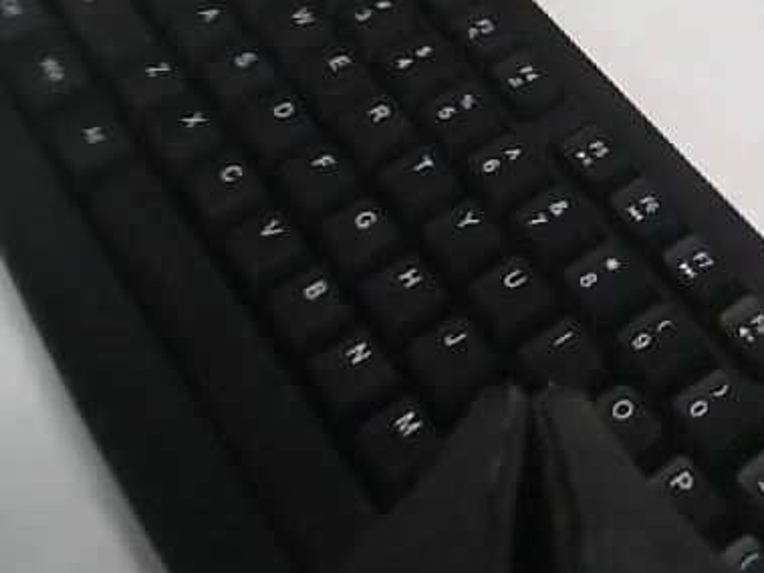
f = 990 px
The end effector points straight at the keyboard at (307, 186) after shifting 5 centimeters left and 0 centimeters up.
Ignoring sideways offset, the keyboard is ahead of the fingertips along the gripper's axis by 12 centimeters.
